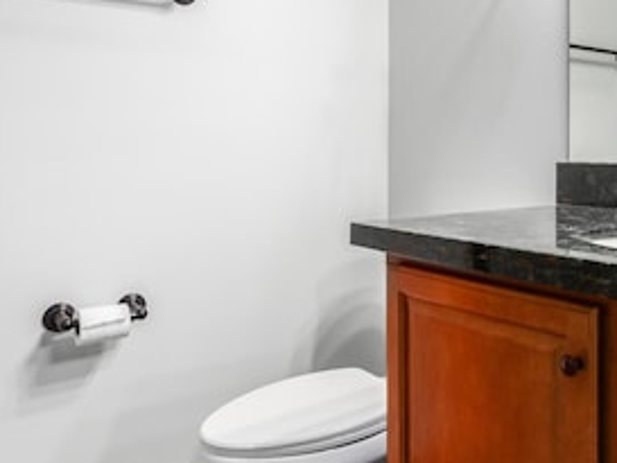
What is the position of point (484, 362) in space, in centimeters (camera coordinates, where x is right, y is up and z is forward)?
(26, -19, 97)

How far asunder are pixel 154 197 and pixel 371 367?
85 centimetres

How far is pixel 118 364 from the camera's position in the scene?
1746 mm

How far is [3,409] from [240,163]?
73 centimetres

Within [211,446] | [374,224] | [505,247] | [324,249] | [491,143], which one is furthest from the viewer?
[324,249]

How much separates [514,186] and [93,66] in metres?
1.04

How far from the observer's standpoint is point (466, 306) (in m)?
0.99

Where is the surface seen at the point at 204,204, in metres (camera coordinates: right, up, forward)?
(-0.25, 0.08, 1.79)

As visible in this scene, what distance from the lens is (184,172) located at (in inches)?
69.1

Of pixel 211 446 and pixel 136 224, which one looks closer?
pixel 211 446

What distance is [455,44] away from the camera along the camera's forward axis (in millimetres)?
1747

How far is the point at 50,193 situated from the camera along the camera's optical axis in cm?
163

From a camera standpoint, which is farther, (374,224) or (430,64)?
(430,64)

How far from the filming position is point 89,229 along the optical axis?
168cm

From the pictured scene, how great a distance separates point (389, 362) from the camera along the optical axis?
1.18 m

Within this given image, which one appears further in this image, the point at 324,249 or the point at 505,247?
the point at 324,249

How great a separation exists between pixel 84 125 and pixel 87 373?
1.87ft

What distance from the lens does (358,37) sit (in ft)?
6.38

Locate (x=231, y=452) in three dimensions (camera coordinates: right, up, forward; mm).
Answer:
(-122, -401, 1342)

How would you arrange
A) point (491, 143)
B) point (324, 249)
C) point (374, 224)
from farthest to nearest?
point (324, 249) > point (491, 143) > point (374, 224)

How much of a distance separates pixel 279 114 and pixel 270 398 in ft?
2.48

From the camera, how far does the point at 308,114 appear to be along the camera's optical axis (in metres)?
1.90

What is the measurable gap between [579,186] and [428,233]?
0.60 metres
